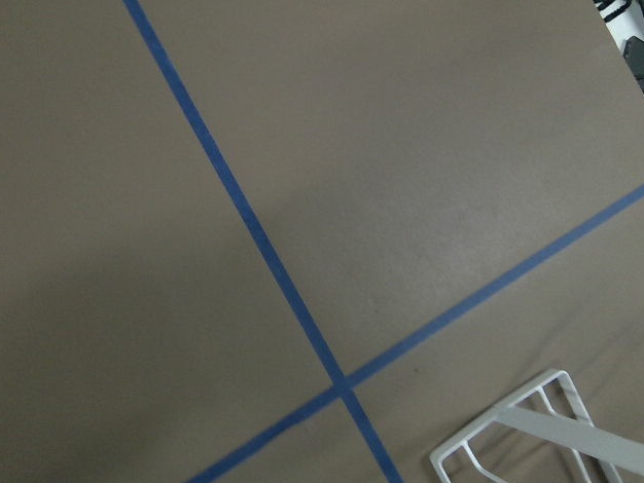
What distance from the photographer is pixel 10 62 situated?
323 millimetres

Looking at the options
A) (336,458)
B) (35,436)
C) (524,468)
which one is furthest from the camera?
(524,468)

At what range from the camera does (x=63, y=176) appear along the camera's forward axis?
32.3cm

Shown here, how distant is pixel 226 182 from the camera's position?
1.148ft

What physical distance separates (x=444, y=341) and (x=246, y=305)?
0.520 ft

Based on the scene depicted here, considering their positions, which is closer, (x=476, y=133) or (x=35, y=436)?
(x=35, y=436)

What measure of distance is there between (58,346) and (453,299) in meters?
0.29

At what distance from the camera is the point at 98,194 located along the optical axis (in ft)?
1.07

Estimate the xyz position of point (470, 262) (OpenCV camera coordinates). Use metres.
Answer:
(0.122, 0.017, 0.391)

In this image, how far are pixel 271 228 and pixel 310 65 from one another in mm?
137

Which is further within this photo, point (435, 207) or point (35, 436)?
point (435, 207)

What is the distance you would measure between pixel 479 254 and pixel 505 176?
2.93 inches

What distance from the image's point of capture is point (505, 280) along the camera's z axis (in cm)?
39.7

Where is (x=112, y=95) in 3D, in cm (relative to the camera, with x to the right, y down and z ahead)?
(-14.9, -10.5, 33.8)

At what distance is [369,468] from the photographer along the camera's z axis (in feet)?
1.14

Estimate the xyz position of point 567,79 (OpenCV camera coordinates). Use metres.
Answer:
(0.229, -0.151, 0.442)

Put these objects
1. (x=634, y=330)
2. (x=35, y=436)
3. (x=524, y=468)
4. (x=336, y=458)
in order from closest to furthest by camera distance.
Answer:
1. (x=35, y=436)
2. (x=336, y=458)
3. (x=524, y=468)
4. (x=634, y=330)

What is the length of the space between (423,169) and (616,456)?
0.23m

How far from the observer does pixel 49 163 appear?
322 mm

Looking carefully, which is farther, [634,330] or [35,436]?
[634,330]

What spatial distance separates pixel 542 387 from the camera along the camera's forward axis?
15.22 inches

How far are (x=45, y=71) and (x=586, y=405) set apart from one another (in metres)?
0.49

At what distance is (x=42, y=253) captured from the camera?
1.029 feet
